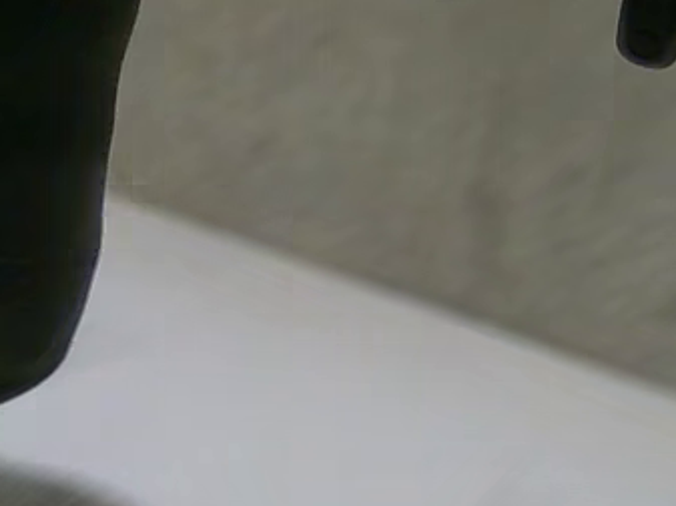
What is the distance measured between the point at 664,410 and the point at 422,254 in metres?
0.254

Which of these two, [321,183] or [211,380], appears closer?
[211,380]

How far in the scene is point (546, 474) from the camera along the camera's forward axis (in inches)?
19.27

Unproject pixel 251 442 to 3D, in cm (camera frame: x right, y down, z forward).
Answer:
(-5.0, 11.2, 46.9)

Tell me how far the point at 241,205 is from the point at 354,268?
5.47 inches

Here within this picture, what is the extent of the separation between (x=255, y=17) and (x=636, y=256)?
0.422 meters

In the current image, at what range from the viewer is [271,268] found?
0.735 meters

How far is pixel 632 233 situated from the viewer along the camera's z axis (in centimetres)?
63.6

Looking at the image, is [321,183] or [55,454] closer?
[55,454]

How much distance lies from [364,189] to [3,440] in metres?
0.412

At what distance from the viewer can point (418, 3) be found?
695mm

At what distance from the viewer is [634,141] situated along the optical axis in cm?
62.4

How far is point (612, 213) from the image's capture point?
642 mm

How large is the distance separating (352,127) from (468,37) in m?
0.138

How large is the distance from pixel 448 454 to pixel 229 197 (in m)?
0.420

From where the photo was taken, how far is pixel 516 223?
0.683 m

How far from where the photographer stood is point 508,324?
70.1 cm

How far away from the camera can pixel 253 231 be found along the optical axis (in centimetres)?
81.8

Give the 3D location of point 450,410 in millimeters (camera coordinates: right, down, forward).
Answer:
(79, 110, 546)

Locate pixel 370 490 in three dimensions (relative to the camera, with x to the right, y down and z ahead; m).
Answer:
(0.019, 0.135, 0.444)

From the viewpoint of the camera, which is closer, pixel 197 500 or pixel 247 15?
pixel 197 500
